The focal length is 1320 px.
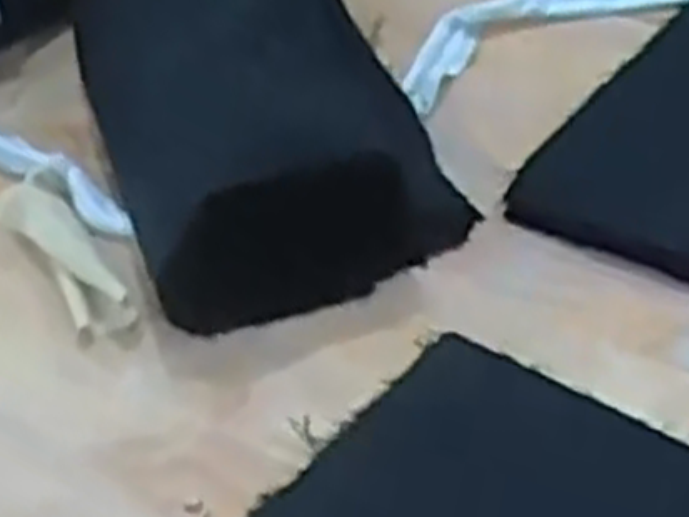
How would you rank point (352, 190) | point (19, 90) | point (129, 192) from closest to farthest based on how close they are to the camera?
1. point (352, 190)
2. point (129, 192)
3. point (19, 90)

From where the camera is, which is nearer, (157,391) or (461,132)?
(157,391)

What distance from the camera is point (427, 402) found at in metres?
0.61

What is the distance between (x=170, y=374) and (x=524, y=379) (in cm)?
17.1

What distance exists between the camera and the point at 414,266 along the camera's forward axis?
0.68m

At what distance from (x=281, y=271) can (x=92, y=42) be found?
322mm

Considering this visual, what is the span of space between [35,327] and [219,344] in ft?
0.34

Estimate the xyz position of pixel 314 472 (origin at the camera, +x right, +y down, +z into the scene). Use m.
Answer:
(-0.013, 0.094, 0.579)

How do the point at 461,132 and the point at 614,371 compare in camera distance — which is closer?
the point at 614,371

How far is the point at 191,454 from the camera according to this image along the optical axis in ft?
1.99

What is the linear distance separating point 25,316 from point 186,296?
9.9 cm

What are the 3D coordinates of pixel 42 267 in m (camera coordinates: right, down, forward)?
(-0.164, 0.005, 0.722)

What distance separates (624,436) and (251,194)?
208 mm

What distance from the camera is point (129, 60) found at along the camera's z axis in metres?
0.84

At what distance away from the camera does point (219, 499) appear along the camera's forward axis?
576mm

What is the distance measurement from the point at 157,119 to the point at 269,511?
0.29m

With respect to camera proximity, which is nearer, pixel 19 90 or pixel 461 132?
pixel 461 132

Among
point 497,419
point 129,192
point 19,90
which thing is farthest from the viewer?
point 19,90

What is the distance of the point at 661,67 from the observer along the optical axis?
0.81m

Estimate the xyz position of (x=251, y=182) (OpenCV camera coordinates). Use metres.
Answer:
(-0.045, -0.036, 0.632)

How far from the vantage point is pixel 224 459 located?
59.8 centimetres

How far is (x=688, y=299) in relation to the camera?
634 mm

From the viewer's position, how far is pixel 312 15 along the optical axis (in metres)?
0.84
